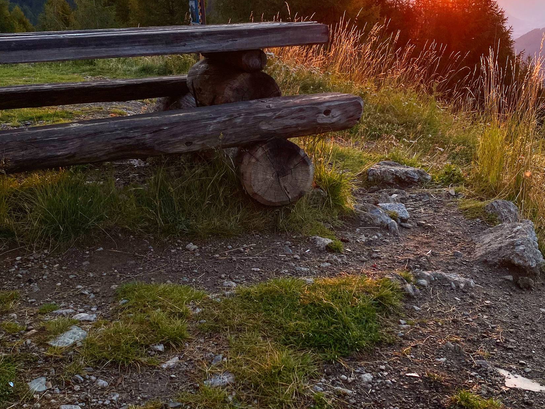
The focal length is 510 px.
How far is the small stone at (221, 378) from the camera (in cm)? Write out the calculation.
Edges: (204, 384), (234, 376)
Actual size ~ 13.4 cm
Size in the image = sqrt((234 - 204)**2 + (384 - 376)**2) = 31 px
Distance from the camera = focal length * actual size / size in the image = 510 * 13.4 / 31 = 220.5 cm
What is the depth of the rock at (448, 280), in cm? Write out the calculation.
Edges: (415, 275), (474, 283)
Actual size ~ 36.4 cm
Size in the image = sqrt((474 - 415)**2 + (283 - 275)**2) = 60 px
Distance from the camera = focal length * actual size / size in the image = 510 * 36.4 / 60 = 309.4 cm
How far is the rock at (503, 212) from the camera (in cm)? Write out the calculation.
Edges: (484, 210), (518, 210)
Actual size ~ 27.5 cm
Size in the image = 518 - 484 = 34 px
Distance from the camera = focal length * actual size / size in the image = 510 * 27.5 / 34 = 412.5 cm
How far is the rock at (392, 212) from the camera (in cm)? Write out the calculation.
Edges: (382, 202), (405, 221)
Actual size ~ 23.8 cm
Size in the image = sqrt((405 - 382)**2 + (221 - 202)**2) = 30 px
Distance from the camera = focal length * actual size / size in the image = 510 * 23.8 / 30 = 404.6 cm
